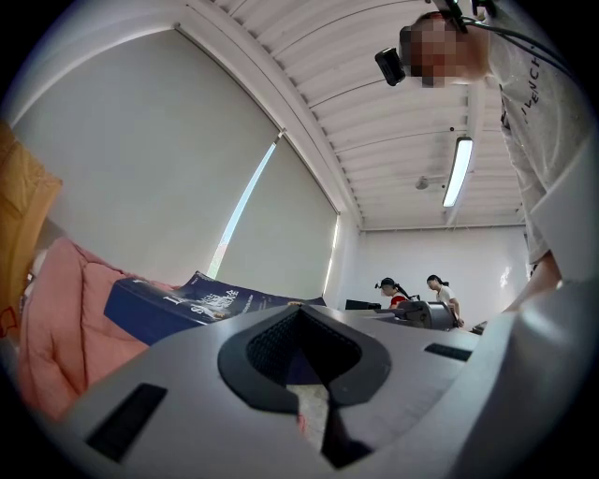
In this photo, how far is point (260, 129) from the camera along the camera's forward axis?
112.5 centimetres

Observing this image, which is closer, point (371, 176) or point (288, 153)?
point (288, 153)

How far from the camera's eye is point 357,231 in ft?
9.539

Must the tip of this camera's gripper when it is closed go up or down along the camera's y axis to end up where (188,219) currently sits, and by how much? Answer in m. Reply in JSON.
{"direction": "up", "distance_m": 0.148}

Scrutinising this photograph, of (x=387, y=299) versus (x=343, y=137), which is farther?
(x=387, y=299)

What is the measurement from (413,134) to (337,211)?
167.1cm

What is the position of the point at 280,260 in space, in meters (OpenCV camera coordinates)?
(-0.157, 0.225, 1.278)

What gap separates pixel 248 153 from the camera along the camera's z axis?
1023 millimetres

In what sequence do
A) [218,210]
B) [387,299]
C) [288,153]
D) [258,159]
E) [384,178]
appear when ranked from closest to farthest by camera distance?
1. [218,210]
2. [258,159]
3. [288,153]
4. [384,178]
5. [387,299]

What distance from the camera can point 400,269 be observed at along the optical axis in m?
2.354

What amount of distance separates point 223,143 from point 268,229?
753 mm

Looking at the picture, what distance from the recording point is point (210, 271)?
764 millimetres

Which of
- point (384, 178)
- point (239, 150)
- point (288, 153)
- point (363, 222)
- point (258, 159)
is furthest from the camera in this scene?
point (363, 222)

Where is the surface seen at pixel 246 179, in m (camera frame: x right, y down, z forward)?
(-0.391, -0.440, 1.013)

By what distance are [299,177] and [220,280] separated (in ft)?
4.424

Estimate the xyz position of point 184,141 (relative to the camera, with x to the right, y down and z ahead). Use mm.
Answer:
(-684, -575, 626)

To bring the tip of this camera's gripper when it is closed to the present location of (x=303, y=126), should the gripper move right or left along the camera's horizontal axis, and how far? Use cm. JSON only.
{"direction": "right", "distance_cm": 6.5}

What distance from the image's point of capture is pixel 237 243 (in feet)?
3.056

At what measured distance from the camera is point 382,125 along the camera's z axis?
126.3 centimetres

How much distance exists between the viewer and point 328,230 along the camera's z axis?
2.207 metres

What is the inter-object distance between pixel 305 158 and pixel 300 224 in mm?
858

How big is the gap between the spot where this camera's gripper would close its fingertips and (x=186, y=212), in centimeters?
86.2

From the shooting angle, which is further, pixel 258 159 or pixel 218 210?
pixel 258 159

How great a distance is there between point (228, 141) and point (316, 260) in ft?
5.261

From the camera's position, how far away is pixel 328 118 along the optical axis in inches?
55.02

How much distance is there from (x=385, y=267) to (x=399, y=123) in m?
2.425

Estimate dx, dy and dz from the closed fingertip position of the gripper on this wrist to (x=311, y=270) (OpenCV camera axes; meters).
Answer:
(0.163, 0.379, 1.610)
